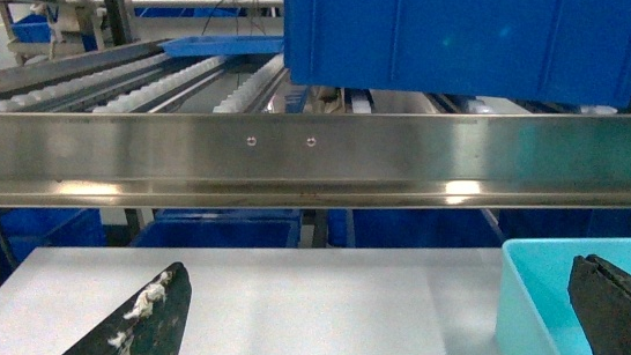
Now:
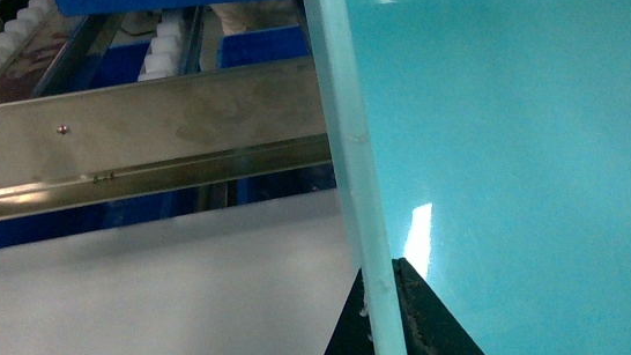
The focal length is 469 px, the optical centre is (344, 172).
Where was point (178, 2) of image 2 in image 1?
[375, 86]
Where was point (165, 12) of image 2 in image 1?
[354, 96]
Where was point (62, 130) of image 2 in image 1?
[308, 145]
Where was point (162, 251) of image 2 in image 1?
[332, 270]
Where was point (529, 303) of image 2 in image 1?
out of view
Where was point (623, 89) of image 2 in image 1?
out of view
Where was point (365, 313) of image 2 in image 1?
on the gripper
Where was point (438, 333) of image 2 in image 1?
on the gripper
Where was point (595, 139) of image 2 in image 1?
out of view
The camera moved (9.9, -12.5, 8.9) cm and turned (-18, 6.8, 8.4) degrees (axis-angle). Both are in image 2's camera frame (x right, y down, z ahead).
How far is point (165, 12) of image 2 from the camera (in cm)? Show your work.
In image 1: (354, 96)
Lens distortion: small
Corrected for the turn = (354, 96) rotated by (18, -6.8, -8.4) degrees = (272, -66)
Disparity in x = 272 - 165 = 107 px
Pixels from centre = 272 - 344 = -72 px
Depth = (focal length * move right - pixels from centre * move ahead) / disparity = (469 * 9.9 - (-72) * 8.9) / 107 = (4643.1 - (-640.8)) / 107 = 5283.9 / 107 = 49.4 cm
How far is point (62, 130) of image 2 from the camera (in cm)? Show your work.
In image 1: (308, 145)
Lens distortion: small
Corrected for the turn = (308, 145) rotated by (18, -6.8, -8.4) degrees = (231, -2)
Disparity in x = 231 - 62 = 169 px
Pixels from centre = 231 - 344 = -113 px
Depth = (focal length * move right - pixels from centre * move ahead) / disparity = (469 * 9.9 - (-113) * 8.9) / 169 = (4643.1 - (-1005.7)) / 169 = 5648.8 / 169 = 33.4 cm
